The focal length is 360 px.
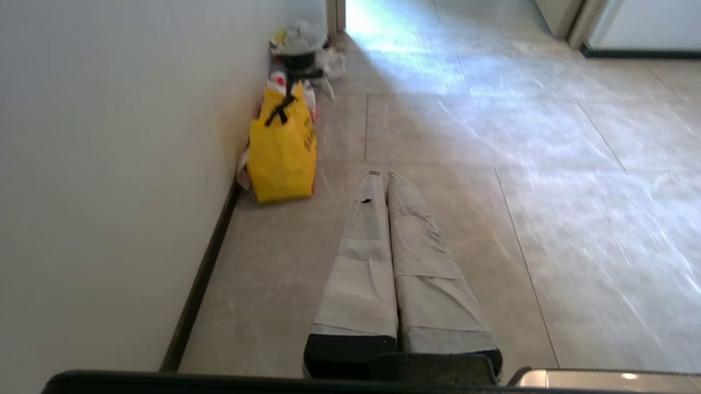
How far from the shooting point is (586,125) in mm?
1288

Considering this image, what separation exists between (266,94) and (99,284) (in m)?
0.66

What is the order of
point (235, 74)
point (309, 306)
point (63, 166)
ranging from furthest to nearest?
1. point (235, 74)
2. point (309, 306)
3. point (63, 166)

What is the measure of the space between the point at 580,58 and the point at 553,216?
109.2cm

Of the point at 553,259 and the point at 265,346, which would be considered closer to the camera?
the point at 265,346

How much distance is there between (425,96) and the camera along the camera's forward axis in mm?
1418

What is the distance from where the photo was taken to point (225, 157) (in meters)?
0.96

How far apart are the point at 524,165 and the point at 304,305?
0.82 m

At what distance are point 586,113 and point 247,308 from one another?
138.2 cm

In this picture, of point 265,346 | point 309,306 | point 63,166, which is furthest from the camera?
point 309,306

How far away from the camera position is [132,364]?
601mm

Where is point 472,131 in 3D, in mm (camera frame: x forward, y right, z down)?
(1254, 431, -249)

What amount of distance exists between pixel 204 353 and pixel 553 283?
0.81 metres

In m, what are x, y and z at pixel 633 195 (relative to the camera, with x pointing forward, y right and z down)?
(1.048, 0.843, -0.019)

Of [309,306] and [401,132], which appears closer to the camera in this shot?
[309,306]

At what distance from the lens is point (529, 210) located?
3.288 ft

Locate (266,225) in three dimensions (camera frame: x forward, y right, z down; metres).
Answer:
(0.967, -0.226, 0.063)

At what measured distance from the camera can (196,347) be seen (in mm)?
744

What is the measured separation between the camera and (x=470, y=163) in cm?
114.0

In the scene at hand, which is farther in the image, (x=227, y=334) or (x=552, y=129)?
(x=552, y=129)

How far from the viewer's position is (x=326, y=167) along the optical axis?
1.13 m

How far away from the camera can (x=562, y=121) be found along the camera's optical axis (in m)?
1.30

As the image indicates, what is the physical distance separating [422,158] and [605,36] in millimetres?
1163
